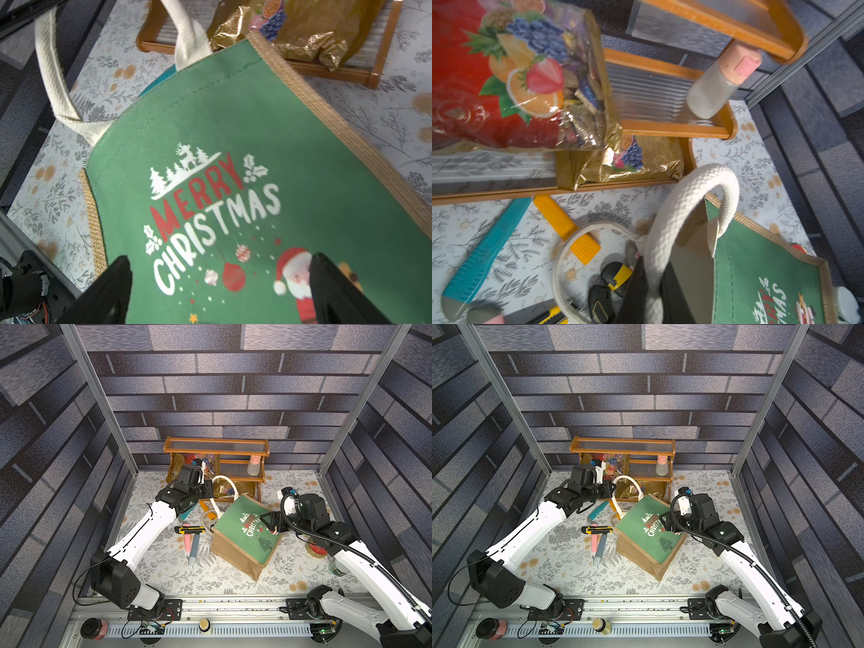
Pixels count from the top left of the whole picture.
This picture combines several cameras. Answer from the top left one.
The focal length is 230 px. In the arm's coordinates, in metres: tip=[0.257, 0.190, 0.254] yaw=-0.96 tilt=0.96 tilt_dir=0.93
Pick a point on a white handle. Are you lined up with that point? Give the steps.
White handle: pixel (49, 68)
Going straight down, the gripper lands at: (266, 261)
Error right in the image ≈ -0.160 m
Error up in the image ≈ 0.139 m
Image right, in the arm's axes = (cos(yaw), sin(yaw)) = (cos(-0.96), sin(-0.96)) = (0.574, -0.819)
Image up, in the arm's axes = (-sin(yaw), cos(yaw)) = (0.819, 0.574)
Move = error right · image right + error up · image up = -0.160 · (0.574, -0.819) + 0.139 · (0.819, 0.574) = (0.022, 0.211) m
New position = tip + move = (0.257, 0.190) + (0.022, 0.211) = (0.279, 0.401) m
Distance to move = √(0.022² + 0.211²) = 0.212 m
Lined up (within 0.02 m)? 0.212 ≥ 0.02, so no
